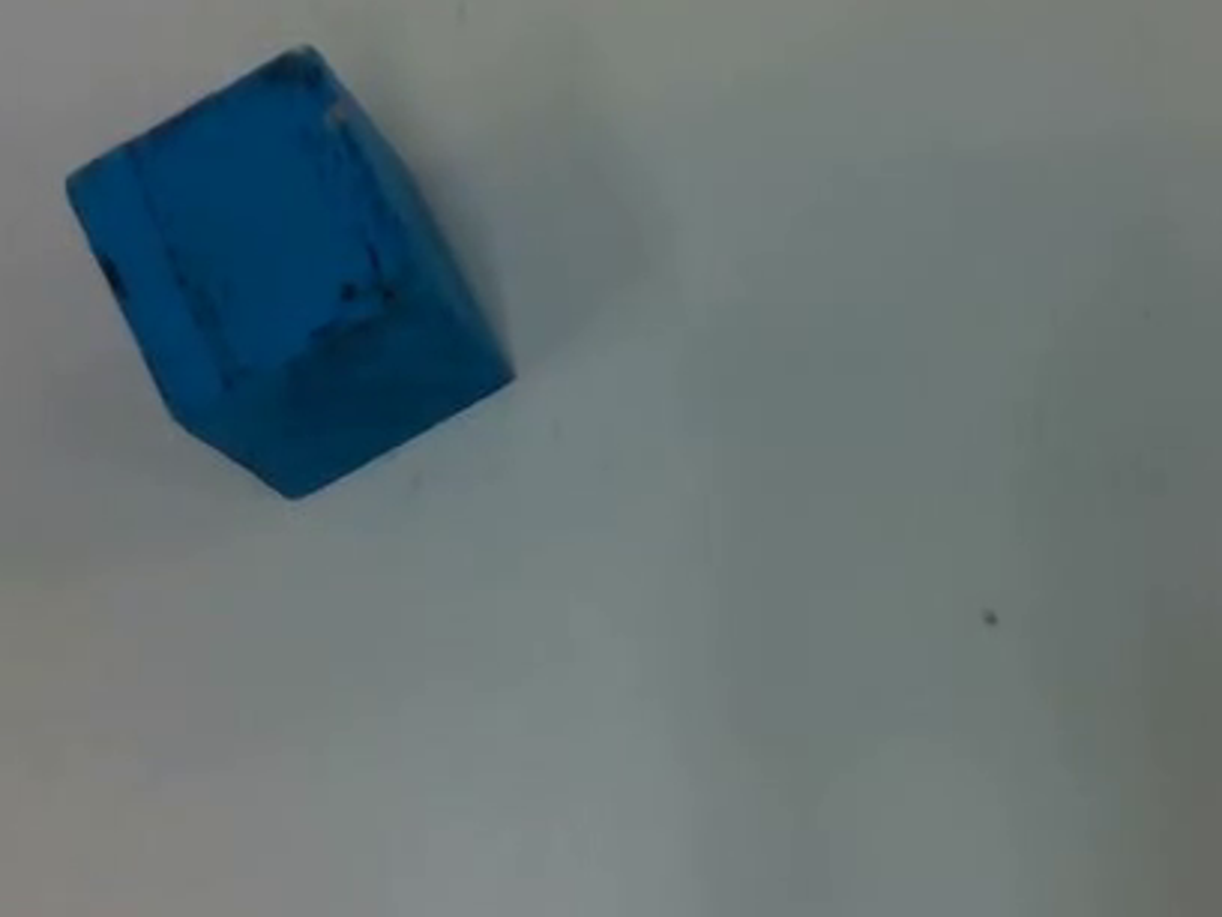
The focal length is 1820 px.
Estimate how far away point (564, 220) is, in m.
0.352
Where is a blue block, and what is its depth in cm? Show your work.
Pixel: (286, 280)
Opposite edges: (188, 111), (379, 454)
Apparent span = sqrt((379 - 188)^2 + (454 - 111)^2) = 393 px
True span ≈ 6.7 cm
Distance = focal length * true span / apparent span = 1820 * 6.7 / 393 = 31.0 cm
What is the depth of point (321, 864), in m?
0.336
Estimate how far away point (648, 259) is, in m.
0.348
